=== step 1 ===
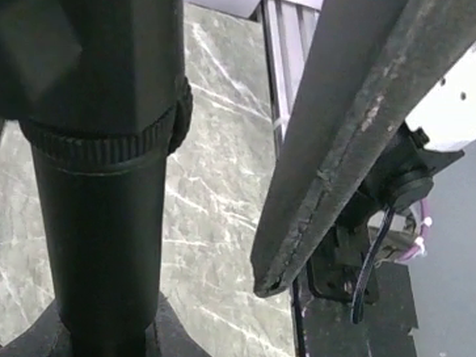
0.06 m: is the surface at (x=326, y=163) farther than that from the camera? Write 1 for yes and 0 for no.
1
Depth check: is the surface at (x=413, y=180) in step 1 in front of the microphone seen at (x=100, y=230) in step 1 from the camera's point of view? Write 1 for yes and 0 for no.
0
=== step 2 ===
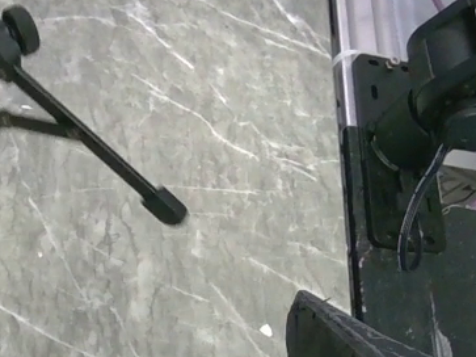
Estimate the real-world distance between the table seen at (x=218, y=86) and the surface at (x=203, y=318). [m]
0.217 m
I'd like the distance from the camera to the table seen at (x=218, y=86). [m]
0.531 m
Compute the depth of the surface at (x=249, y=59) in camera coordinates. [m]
0.557 m
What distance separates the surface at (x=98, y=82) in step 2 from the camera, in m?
0.491 m
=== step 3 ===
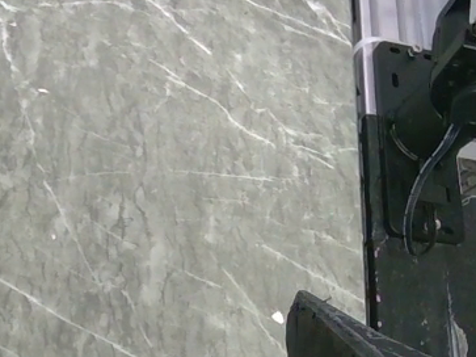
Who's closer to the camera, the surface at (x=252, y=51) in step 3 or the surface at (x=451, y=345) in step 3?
The surface at (x=451, y=345) in step 3
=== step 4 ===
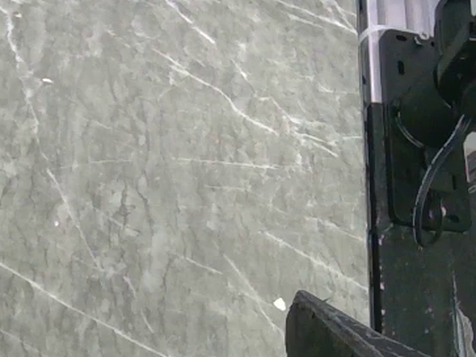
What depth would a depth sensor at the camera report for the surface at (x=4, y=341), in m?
0.368 m
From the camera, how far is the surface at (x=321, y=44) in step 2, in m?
0.597 m
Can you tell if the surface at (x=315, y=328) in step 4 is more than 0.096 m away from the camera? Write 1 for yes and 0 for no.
1
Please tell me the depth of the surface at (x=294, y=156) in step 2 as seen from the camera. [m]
0.522 m
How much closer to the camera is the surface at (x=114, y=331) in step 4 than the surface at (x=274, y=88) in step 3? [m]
0.141 m
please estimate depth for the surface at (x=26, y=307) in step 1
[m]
0.401 m
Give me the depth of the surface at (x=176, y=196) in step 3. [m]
0.457 m
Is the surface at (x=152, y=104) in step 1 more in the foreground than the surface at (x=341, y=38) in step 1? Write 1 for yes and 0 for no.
1
